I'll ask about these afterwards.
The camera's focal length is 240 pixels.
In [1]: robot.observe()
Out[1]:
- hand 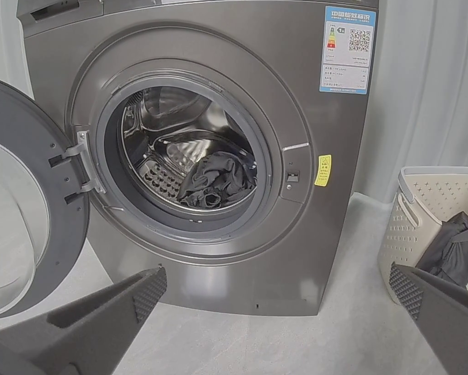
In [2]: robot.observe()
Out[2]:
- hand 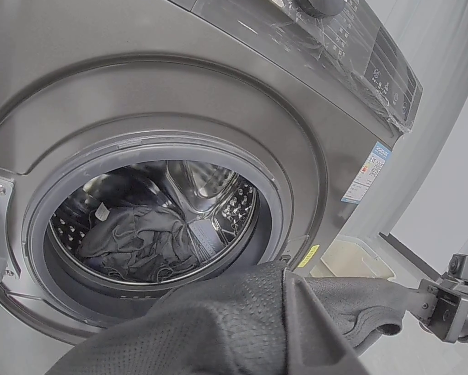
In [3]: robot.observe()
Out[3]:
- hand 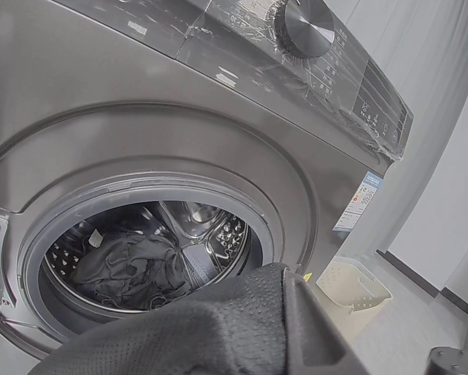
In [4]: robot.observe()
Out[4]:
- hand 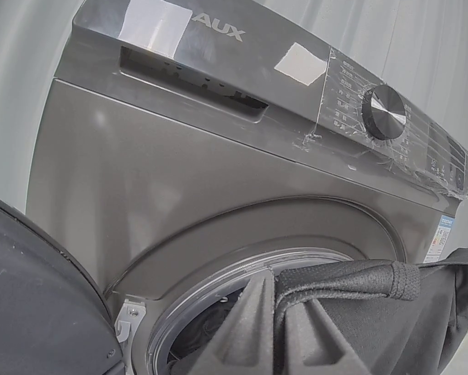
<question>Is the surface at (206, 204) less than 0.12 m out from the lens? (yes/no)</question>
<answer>no</answer>
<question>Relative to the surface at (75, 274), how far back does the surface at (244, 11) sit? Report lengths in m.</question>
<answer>approx. 0.036 m</answer>
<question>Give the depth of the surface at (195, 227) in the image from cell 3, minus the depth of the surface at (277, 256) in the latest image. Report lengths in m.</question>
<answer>0.412 m</answer>
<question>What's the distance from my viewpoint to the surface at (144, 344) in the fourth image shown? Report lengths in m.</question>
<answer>approx. 0.241 m</answer>
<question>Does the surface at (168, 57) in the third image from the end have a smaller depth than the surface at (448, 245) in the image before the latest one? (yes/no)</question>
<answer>yes</answer>
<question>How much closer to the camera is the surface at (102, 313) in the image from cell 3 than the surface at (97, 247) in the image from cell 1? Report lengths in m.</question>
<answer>0.229 m</answer>
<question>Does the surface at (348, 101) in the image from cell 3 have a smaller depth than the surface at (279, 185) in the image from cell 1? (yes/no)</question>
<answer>yes</answer>
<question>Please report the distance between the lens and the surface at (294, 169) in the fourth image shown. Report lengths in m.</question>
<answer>approx. 0.215 m</answer>
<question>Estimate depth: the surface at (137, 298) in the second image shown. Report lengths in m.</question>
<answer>approx. 0.391 m</answer>
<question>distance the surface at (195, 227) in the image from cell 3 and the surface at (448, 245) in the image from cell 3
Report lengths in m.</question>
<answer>approx. 2.314 m</answer>
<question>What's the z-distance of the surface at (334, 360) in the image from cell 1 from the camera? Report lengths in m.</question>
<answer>approx. 0.511 m</answer>
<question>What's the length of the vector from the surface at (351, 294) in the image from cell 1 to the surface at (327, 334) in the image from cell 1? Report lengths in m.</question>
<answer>approx. 0.153 m</answer>
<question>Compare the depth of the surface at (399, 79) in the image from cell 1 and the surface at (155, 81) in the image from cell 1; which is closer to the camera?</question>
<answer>the surface at (155, 81) in the image from cell 1</answer>
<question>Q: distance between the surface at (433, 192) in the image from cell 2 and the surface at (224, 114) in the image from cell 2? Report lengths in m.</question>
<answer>approx. 2.436 m</answer>
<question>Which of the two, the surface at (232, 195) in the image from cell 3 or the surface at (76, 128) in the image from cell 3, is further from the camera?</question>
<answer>the surface at (232, 195) in the image from cell 3</answer>
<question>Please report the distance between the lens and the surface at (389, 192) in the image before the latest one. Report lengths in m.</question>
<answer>approx. 1.540 m</answer>
